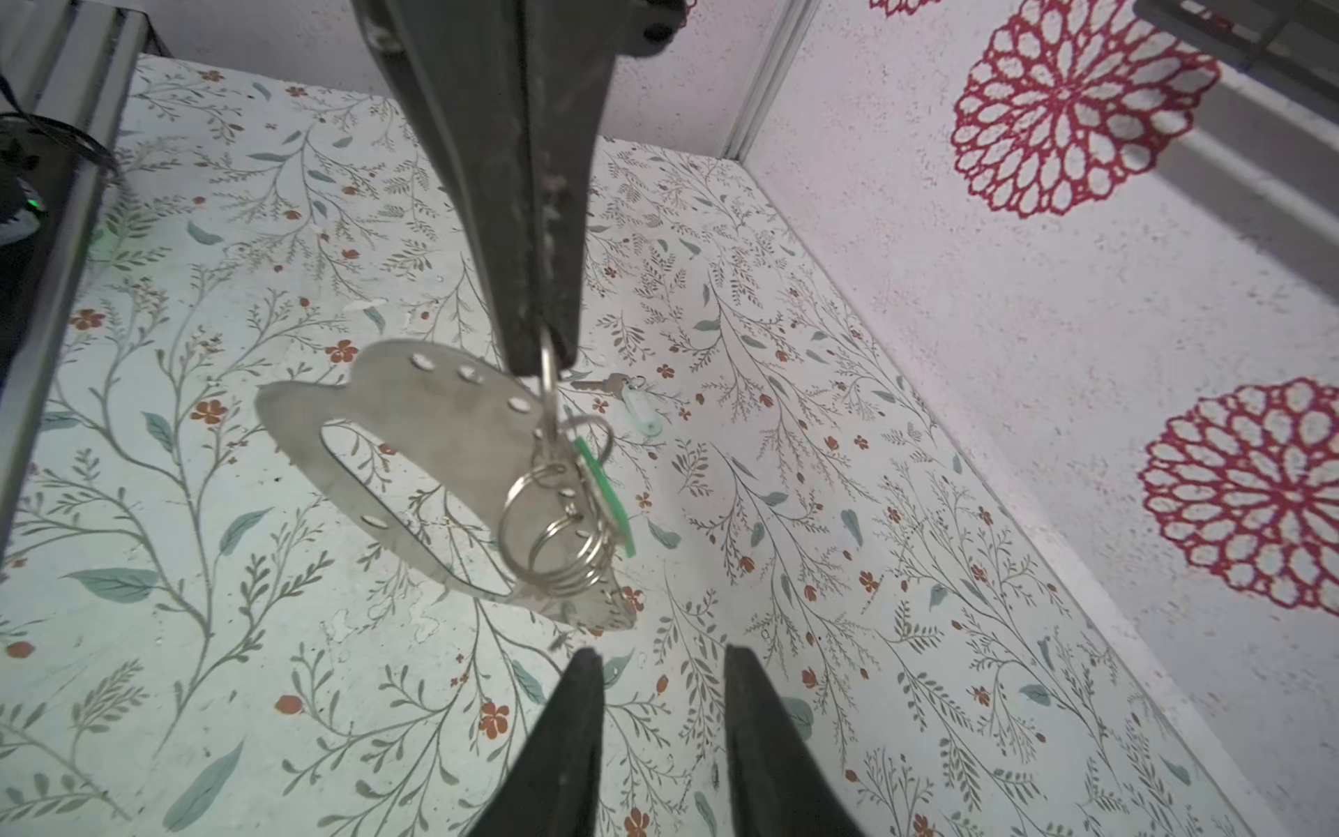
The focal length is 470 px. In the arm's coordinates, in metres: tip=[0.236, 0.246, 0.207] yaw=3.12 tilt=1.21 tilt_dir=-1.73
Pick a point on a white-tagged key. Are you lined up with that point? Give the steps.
White-tagged key: at (637, 410)
Going straight down, the gripper lands at: (526, 777)
Error right in the image ~ 0.049 m
Error up in the image ~ 0.231 m
Image right, in the arm's axes = (cos(yaw), sin(yaw)) = (cos(3.12), sin(3.12)) = (-1.000, 0.022)
Image up, in the arm's axes = (-sin(yaw), cos(yaw)) = (-0.022, -1.000)
Move = error right * image right + error up * image up = 0.049 * (-1.000, 0.022) + 0.231 * (-0.022, -1.000) = (-0.054, -0.230) m
New position = tip + move = (0.236, 0.246) + (-0.054, -0.230) = (0.182, 0.016) m
Distance to move = sqrt((-0.054)**2 + (-0.230)**2) = 0.236 m
Lined up (within 0.02 m)? 0.236 >= 0.02, so no
